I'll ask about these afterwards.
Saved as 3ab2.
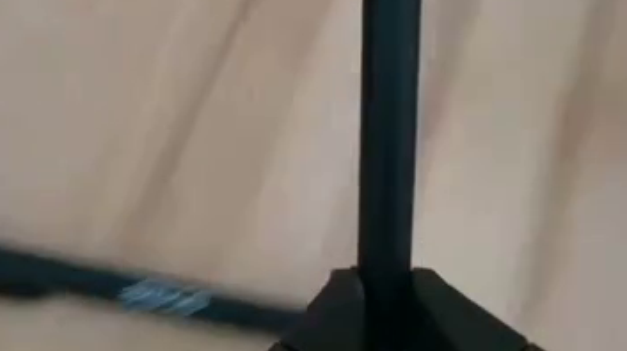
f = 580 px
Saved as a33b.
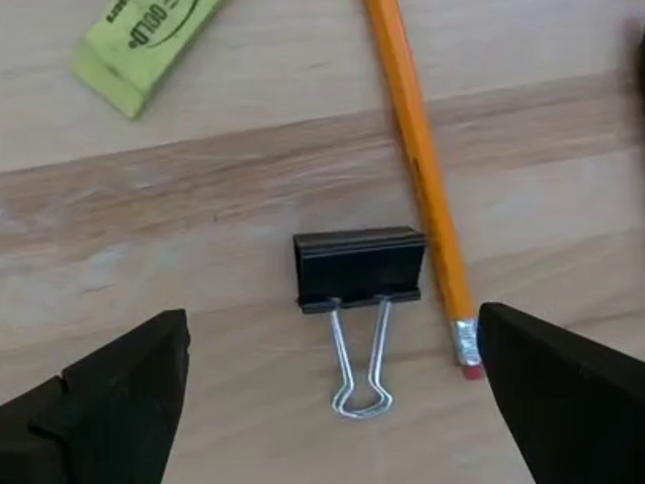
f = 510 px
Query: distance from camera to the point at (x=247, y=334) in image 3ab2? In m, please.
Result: 0.154
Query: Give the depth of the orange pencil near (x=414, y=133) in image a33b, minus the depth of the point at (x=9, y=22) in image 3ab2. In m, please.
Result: -0.037
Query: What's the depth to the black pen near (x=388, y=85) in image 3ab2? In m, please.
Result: 0.097
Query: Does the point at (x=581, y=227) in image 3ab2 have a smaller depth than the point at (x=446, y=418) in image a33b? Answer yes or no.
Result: No.
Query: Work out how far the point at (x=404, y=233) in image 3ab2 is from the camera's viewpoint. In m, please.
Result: 0.102
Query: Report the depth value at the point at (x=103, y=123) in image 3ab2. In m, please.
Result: 0.165
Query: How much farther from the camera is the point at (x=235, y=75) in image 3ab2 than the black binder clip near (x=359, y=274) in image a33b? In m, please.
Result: 0.046
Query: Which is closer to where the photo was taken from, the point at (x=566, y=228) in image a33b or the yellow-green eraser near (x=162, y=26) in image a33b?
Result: yellow-green eraser near (x=162, y=26) in image a33b
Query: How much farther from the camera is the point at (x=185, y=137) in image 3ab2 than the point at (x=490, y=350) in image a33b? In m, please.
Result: 0.062
